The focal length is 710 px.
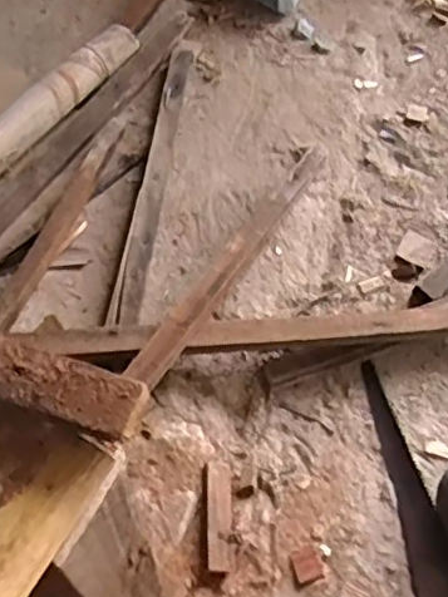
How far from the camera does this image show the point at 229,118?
1070 mm

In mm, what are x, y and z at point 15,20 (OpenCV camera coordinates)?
(-359, -479, 1218)

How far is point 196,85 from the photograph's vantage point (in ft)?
3.62

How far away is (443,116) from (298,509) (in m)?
0.66

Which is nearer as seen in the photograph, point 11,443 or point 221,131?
point 11,443

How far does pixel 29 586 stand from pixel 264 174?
29.05 inches

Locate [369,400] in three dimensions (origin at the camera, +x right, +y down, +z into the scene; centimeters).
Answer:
(17.3, 12.0, 85.2)

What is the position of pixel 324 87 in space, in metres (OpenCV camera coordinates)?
(0.159, -0.336, 1.103)

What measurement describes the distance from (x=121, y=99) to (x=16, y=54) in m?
0.22

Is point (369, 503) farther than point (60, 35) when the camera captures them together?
No

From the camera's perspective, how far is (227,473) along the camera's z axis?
2.632 ft

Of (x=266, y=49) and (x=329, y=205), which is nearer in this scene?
(x=329, y=205)

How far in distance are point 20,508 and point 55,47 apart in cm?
97.7

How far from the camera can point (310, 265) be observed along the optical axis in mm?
945

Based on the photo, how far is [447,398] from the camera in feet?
2.82

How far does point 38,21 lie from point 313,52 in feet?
1.57

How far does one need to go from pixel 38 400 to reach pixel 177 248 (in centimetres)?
59.2

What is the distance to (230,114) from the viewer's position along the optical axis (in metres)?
1.07

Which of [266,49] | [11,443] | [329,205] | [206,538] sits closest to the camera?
[11,443]

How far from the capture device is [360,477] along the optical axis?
81.0 centimetres

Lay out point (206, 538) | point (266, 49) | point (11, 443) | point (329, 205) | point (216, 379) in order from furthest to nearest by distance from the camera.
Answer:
point (266, 49) → point (329, 205) → point (216, 379) → point (206, 538) → point (11, 443)

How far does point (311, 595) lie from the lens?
2.445 ft

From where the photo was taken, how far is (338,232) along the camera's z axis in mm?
977
